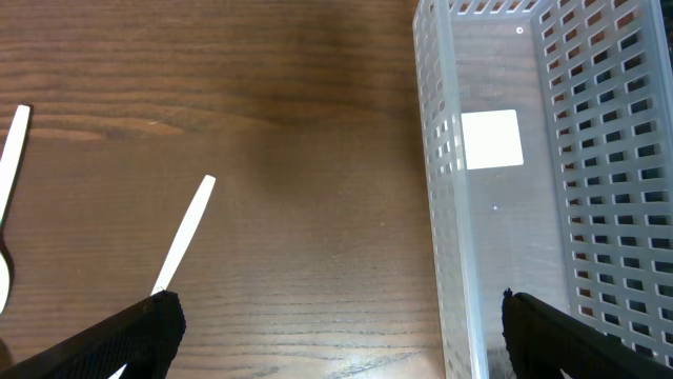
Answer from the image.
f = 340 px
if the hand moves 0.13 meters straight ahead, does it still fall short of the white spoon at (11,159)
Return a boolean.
true
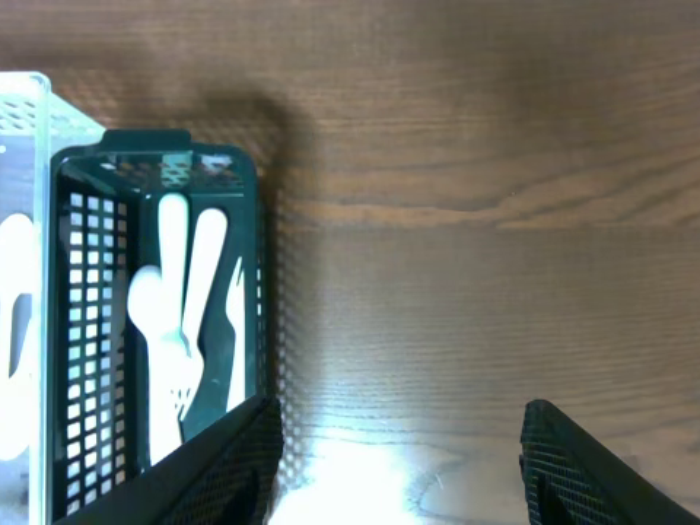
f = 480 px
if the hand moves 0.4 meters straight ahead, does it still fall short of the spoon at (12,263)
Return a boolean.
false
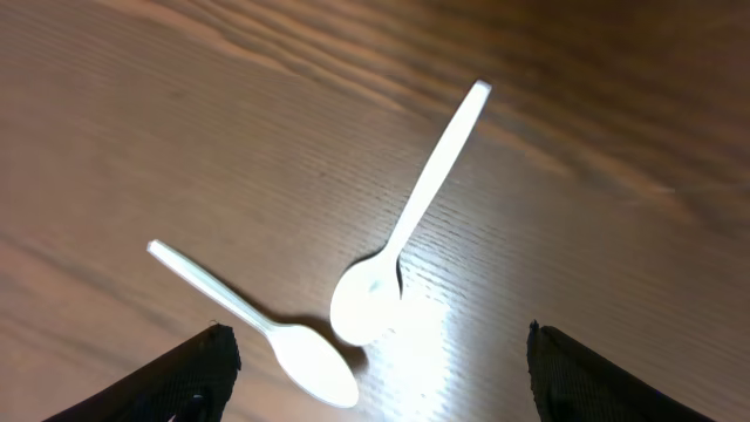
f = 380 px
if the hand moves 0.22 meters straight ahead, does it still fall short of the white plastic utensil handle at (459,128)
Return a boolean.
false
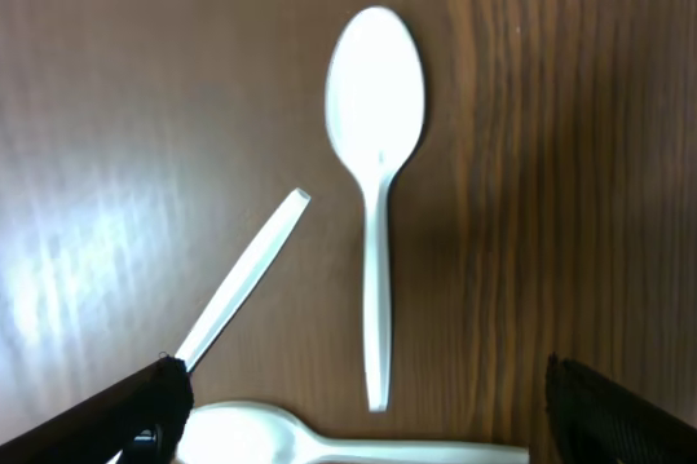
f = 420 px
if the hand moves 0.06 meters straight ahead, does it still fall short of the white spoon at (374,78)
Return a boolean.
true
